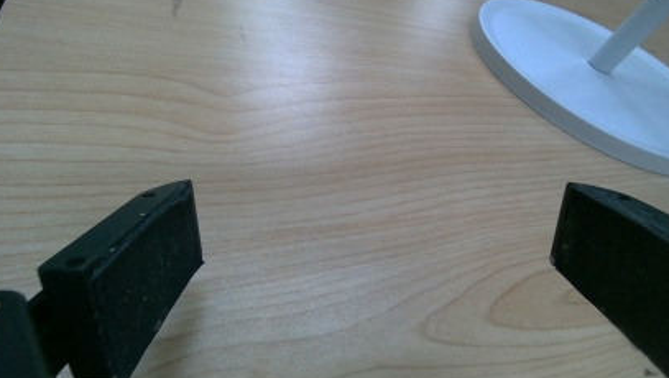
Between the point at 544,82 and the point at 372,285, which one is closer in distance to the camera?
the point at 372,285

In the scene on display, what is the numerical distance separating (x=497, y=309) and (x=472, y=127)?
107 mm

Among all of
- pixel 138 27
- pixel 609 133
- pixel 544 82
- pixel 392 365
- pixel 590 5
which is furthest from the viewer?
pixel 590 5

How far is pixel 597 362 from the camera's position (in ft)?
0.42

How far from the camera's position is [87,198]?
11.8 centimetres

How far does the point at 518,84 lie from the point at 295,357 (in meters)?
0.22

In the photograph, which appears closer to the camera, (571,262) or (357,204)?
(571,262)

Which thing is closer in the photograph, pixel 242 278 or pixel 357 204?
pixel 242 278

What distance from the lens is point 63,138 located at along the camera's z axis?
0.425ft

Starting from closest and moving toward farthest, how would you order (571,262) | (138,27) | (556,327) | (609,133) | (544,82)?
(571,262)
(556,327)
(138,27)
(609,133)
(544,82)

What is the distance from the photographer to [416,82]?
0.698ft

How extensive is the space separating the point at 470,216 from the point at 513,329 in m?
0.05

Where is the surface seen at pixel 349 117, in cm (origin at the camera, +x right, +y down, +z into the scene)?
(0.7, -3.5, 17.7)

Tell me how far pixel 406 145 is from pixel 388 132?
0.037ft

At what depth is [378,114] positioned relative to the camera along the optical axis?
0.606 ft

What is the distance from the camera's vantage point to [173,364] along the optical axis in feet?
0.32

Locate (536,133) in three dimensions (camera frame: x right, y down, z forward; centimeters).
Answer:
(12.3, -3.3, 21.4)

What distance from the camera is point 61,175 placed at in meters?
0.12

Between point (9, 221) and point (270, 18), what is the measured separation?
0.548ft

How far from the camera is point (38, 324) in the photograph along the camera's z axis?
5.3 cm

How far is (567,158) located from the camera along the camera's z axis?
0.21 meters

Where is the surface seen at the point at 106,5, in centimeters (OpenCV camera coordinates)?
(-11.8, -9.4, 18.3)

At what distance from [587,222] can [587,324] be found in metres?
0.09
